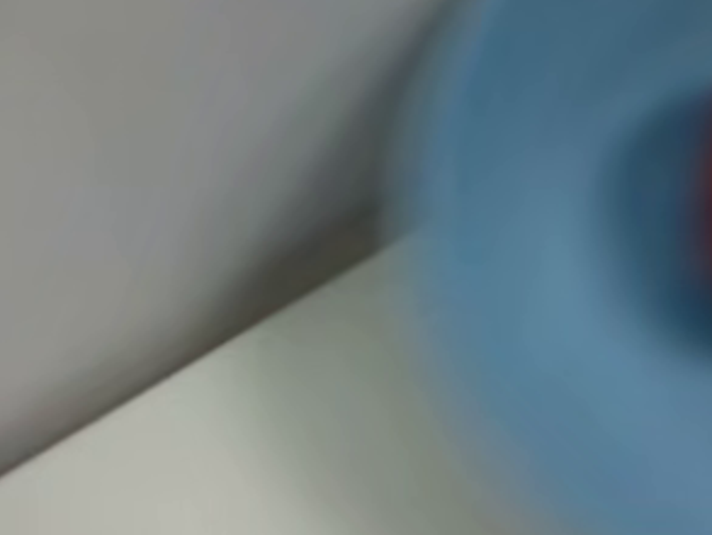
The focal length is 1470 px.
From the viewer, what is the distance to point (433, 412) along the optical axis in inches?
16.51

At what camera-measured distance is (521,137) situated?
0.405 metres

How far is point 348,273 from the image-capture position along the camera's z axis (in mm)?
437

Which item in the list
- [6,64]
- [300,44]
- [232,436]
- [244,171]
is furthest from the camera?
[232,436]

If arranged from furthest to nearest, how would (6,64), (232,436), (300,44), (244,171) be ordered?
(232,436), (244,171), (300,44), (6,64)

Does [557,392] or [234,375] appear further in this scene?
[234,375]

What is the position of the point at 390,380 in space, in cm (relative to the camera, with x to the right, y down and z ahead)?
(1.0, 3.3, 42.5)

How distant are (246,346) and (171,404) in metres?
0.028

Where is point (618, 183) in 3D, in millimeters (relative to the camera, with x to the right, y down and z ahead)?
(76, -24, 422)

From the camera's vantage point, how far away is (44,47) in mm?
315

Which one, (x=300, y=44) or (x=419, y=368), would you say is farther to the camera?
(x=419, y=368)

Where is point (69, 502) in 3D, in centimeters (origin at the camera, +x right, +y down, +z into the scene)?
(-8.3, 6.8, 43.8)

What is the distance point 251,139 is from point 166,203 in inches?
1.09

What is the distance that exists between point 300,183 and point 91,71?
0.323 feet

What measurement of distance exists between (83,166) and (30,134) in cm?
2.3

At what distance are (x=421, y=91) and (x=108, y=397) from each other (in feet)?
0.447

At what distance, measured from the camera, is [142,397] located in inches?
17.40

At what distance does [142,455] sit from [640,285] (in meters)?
0.152

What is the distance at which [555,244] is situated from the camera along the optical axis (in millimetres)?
413

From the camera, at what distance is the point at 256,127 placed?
380mm

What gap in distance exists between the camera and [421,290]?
43.2cm

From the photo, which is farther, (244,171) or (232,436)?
(232,436)

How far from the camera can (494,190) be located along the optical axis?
1.308ft
